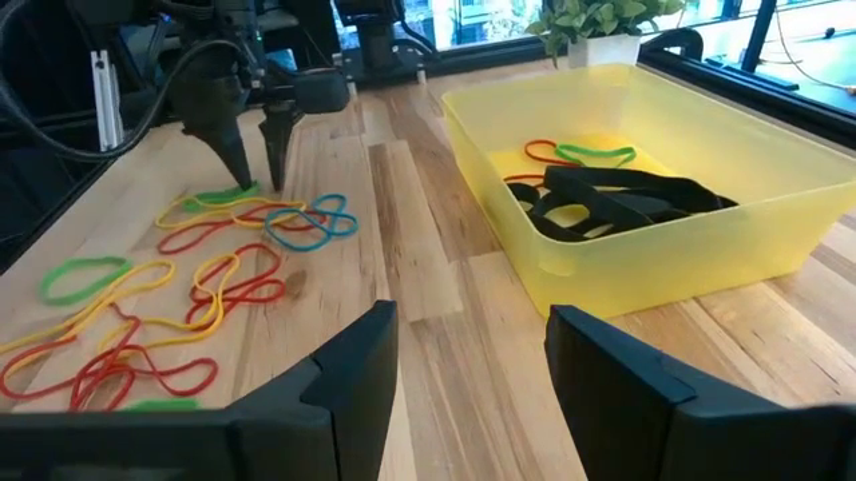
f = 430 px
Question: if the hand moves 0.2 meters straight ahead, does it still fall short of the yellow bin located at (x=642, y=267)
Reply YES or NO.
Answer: NO

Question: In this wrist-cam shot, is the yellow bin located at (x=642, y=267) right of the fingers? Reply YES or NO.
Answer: YES

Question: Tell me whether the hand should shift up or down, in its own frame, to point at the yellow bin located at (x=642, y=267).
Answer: down

